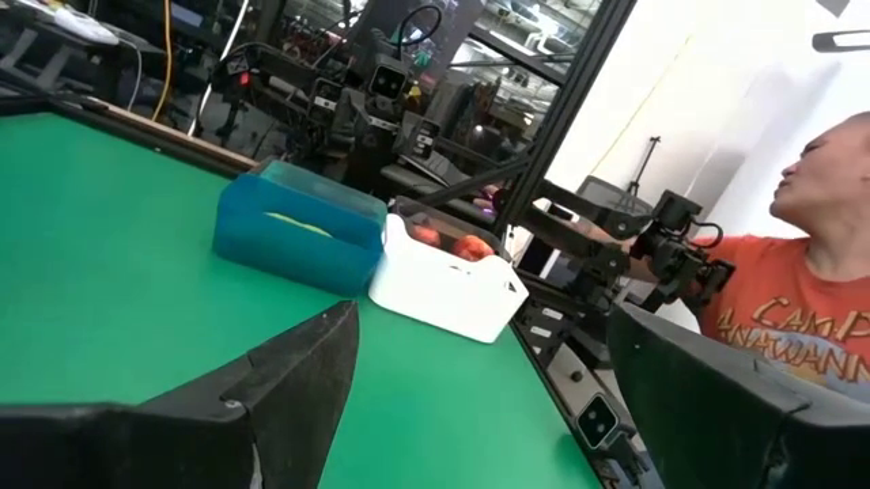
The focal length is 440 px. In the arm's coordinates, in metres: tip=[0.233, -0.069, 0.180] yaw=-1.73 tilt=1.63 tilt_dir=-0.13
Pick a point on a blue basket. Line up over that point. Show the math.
Blue basket: pixel (301, 245)
Going straight down, the gripper lands: below the image
Error right in the image ≈ -0.110 m
Error up in the image ≈ 0.355 m
Image right, in the arm's axes = (cos(yaw), sin(yaw)) = (cos(-1.73), sin(-1.73)) = (-0.159, -0.987)
Image up, in the arm's axes = (-sin(yaw), cos(yaw)) = (0.987, -0.159)
Move = error right × image right + error up × image up = -0.110 × (-0.159, -0.987) + 0.355 × (0.987, -0.159) = (0.368, 0.052) m
Target = tip + move = (0.233, -0.069) + (0.368, 0.052) = (0.601, -0.017) m
Distance to move = √(0.368² + 0.052²) = 0.372 m
Lined up before the move (within 0.02 m)? 0.372 ≥ 0.02, so no
